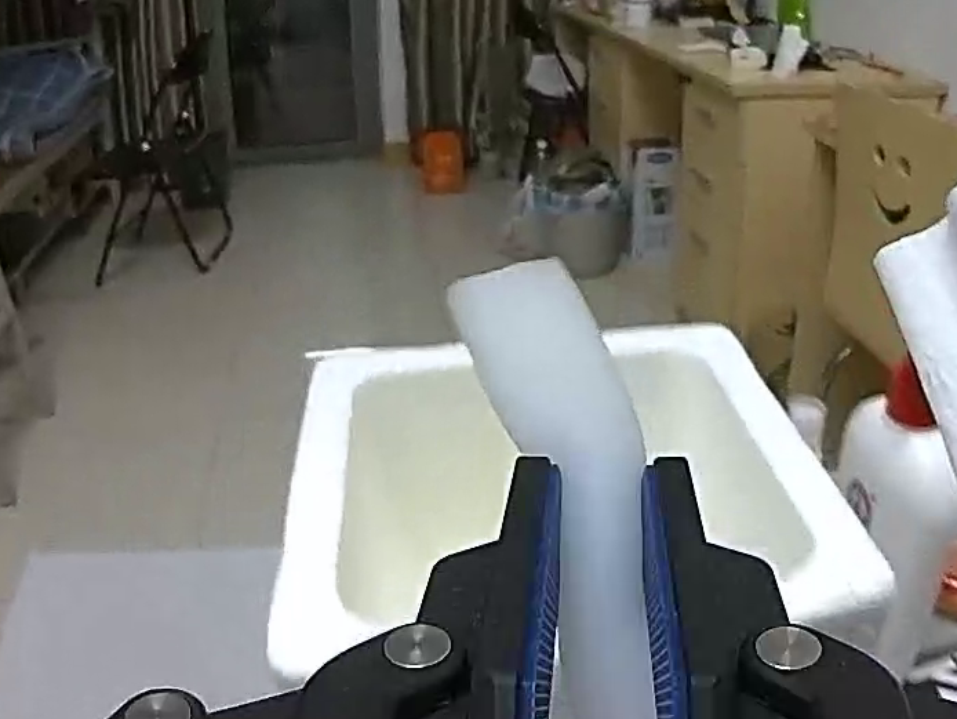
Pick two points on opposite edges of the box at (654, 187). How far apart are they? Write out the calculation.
Real size: about 36.5 cm
Opposite edges: (654, 142), (654, 257)
Size in the image = 257 - 142 = 115 px
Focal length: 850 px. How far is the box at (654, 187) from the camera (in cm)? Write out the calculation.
Distance from the camera = focal length * real size / size in the image = 850 * 36.5 / 115 = 269.8 cm
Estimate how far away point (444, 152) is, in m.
3.30
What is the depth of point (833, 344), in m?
1.55
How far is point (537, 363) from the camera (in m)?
0.14
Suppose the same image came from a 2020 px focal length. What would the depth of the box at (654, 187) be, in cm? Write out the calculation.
Distance from the camera = focal length * real size / size in the image = 2020 * 36.5 / 115 = 641.1 cm
